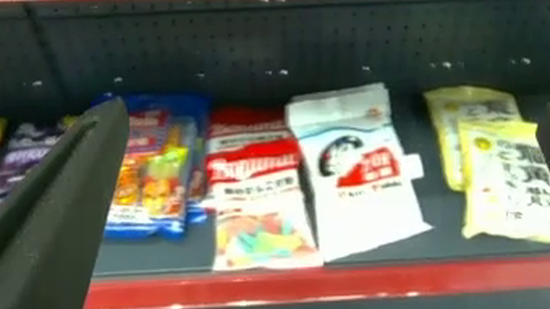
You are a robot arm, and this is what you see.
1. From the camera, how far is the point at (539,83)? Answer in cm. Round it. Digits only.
80
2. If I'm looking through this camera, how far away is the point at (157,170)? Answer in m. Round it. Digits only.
0.69
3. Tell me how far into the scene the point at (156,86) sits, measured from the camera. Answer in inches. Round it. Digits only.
31
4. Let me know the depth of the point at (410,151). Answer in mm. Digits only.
733
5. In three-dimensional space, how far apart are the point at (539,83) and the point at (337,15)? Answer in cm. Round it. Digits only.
35
